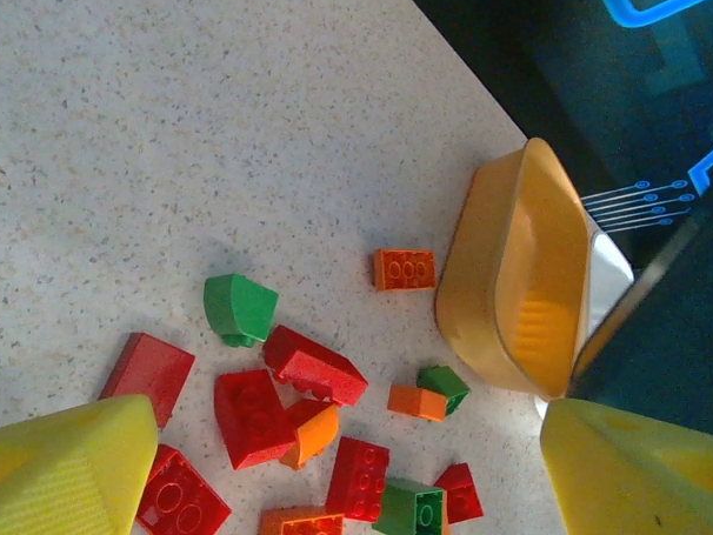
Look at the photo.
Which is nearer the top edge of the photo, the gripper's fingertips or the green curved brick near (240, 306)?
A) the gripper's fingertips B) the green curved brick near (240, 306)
B
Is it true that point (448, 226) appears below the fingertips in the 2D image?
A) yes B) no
B
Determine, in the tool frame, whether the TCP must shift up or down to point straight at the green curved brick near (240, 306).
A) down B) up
A
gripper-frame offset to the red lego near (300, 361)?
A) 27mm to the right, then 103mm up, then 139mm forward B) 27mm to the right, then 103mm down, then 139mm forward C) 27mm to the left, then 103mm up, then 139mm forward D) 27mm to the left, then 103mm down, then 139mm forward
D
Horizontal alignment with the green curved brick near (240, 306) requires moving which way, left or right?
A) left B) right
A
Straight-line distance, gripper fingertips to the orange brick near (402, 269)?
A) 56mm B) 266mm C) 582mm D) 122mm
B
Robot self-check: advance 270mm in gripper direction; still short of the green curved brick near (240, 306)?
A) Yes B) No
B
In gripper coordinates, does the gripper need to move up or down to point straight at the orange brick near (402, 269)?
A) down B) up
A
